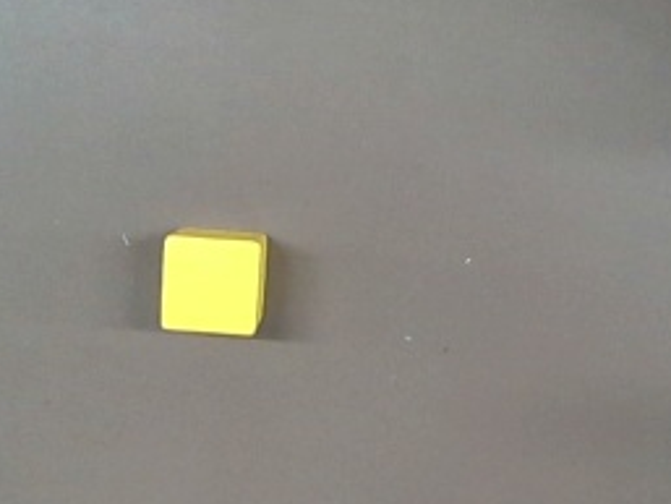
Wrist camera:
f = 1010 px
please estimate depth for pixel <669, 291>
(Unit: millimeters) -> Close to 569 millimeters.
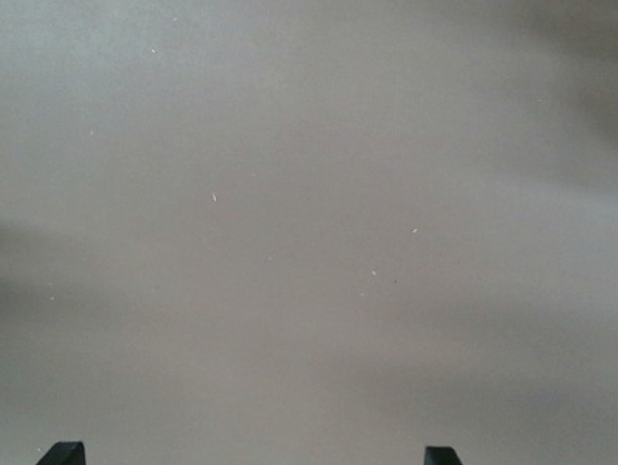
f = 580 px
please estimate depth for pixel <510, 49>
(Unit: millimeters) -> Close to 515 millimeters.
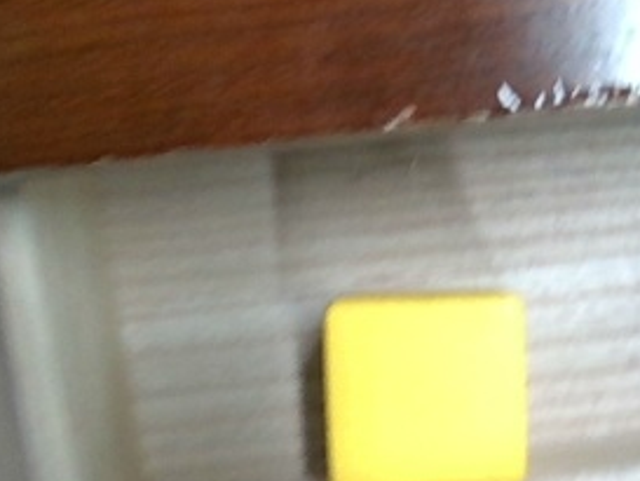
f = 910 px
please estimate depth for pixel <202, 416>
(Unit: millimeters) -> Close to 276 millimeters.
